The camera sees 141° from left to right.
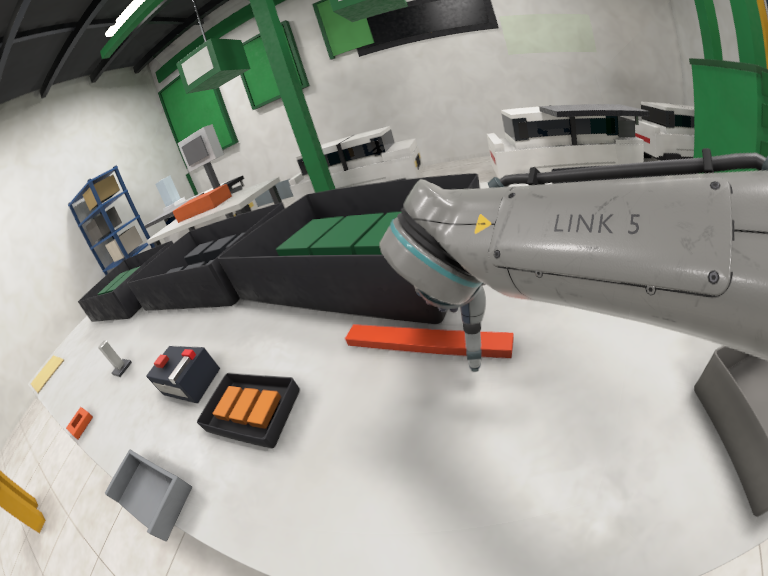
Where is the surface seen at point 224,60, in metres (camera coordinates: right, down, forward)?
(-1.759, -2.509, 2.495)

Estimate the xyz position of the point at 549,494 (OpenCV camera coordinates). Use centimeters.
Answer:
(16.5, 20.6, 23.5)

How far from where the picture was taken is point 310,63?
4.122 meters

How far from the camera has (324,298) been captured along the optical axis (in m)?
0.578

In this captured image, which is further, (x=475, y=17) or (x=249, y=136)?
(x=249, y=136)

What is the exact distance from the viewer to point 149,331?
77.3cm

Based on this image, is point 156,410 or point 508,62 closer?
point 156,410

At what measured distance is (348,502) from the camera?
0.946ft

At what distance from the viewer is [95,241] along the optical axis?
11.578ft

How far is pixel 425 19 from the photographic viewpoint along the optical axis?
133.94 inches

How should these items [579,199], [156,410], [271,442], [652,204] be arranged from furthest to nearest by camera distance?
[156,410] → [271,442] → [579,199] → [652,204]

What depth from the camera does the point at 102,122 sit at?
3501 millimetres

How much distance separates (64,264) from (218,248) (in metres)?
4.960

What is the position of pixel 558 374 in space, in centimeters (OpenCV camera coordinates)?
(22.4, 11.1, 34.8)

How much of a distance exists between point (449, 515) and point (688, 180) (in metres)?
0.325

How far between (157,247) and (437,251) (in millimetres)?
1478

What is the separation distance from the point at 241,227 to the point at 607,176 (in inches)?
45.28

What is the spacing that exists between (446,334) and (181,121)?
7.163 metres

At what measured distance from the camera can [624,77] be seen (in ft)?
10.224

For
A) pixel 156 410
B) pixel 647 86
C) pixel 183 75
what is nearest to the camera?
pixel 156 410

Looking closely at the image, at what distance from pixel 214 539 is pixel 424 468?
283mm

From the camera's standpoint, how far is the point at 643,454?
0.722 feet
